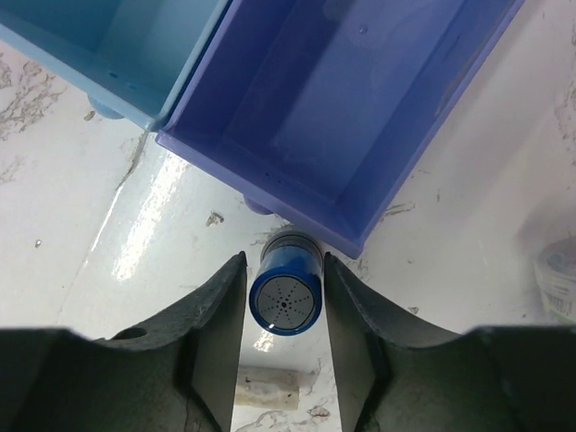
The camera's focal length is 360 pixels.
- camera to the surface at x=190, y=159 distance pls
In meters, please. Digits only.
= 0.111
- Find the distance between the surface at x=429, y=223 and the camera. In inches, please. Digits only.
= 7.4
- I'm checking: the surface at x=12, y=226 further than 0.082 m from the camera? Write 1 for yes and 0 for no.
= 1
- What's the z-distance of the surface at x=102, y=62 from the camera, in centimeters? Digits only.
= 16.4
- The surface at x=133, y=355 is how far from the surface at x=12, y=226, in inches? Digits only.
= 8.2
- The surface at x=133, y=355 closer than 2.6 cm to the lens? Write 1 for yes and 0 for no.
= 0
